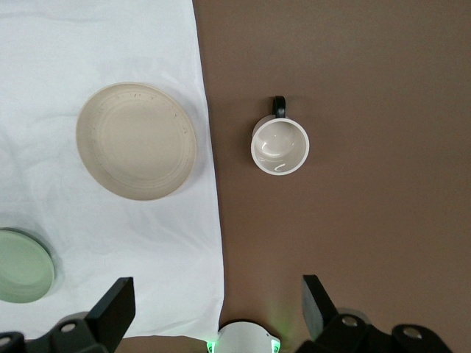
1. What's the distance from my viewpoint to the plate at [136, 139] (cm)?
About 54.4 centimeters.
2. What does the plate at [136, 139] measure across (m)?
About 0.223 meters.
